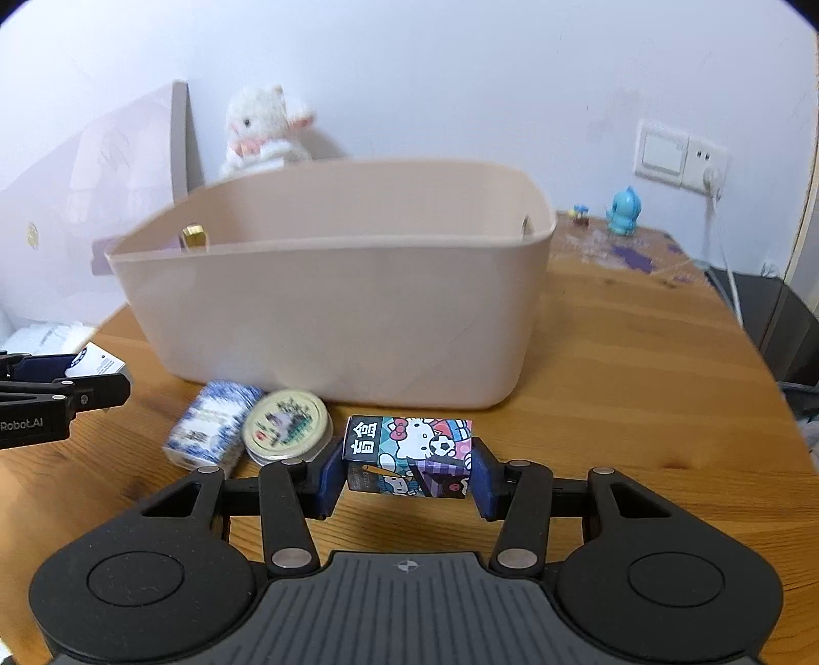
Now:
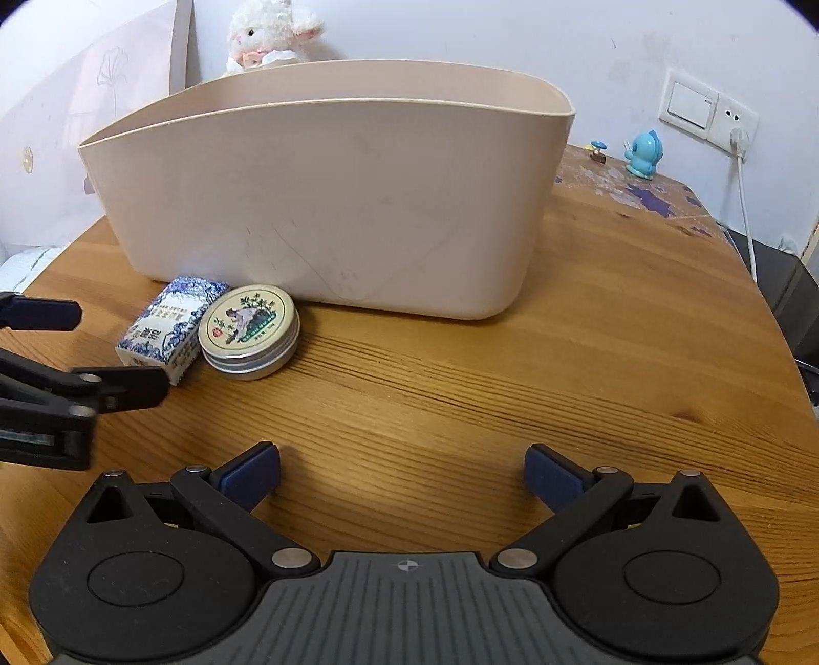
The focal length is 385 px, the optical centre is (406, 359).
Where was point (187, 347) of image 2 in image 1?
[233, 448]
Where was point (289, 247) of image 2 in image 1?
[320, 360]
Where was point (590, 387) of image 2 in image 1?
[588, 454]
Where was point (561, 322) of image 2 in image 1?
[558, 399]
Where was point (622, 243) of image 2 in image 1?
[609, 311]
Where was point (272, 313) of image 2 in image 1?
[308, 417]
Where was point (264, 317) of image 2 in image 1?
[301, 421]
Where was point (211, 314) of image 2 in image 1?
[252, 418]
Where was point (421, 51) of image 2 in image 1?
[408, 133]
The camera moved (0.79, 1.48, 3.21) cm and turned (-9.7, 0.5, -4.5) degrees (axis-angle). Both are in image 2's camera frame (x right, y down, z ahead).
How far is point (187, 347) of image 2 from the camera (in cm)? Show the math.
Same point in image 1: (233, 448)
Lens distortion: too large to triangulate
Depth by eye ≈ 17.1 cm
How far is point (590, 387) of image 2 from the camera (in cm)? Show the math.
Same point in image 1: (588, 454)
Lens distortion: too large to triangulate
Depth by eye ≈ 18.0 cm
